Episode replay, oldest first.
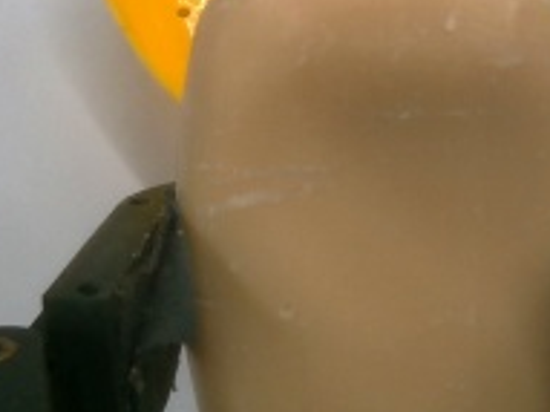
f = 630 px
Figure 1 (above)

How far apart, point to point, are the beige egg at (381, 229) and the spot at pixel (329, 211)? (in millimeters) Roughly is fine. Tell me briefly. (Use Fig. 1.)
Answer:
Roughly 7 mm in a straight line.
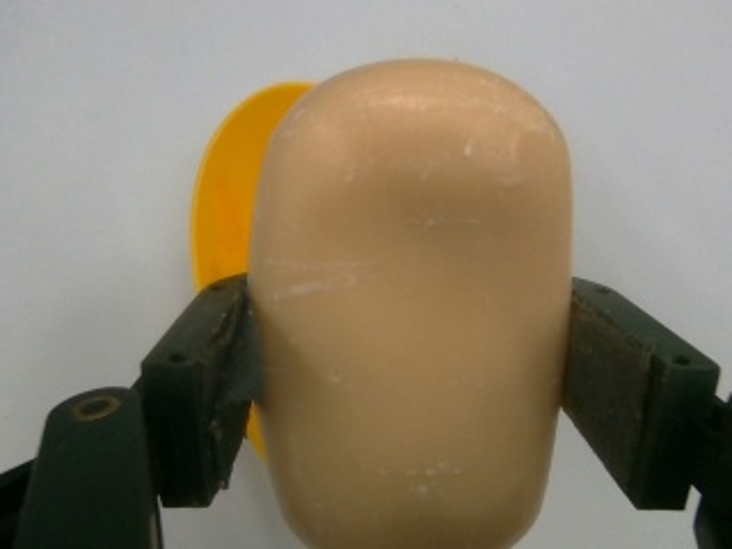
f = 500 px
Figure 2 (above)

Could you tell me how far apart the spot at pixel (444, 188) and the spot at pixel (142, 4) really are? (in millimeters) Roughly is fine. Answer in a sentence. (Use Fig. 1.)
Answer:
It comes to 131 mm.
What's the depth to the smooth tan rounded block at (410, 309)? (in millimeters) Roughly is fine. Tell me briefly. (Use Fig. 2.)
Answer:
Around 77 mm.
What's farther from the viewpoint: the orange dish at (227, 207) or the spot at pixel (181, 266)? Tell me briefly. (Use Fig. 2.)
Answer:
The spot at pixel (181, 266), I'd say.
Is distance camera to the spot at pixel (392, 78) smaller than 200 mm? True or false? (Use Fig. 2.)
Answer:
True.
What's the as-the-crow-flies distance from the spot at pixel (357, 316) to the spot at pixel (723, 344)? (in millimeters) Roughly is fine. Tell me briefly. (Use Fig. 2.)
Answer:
180 mm or so.
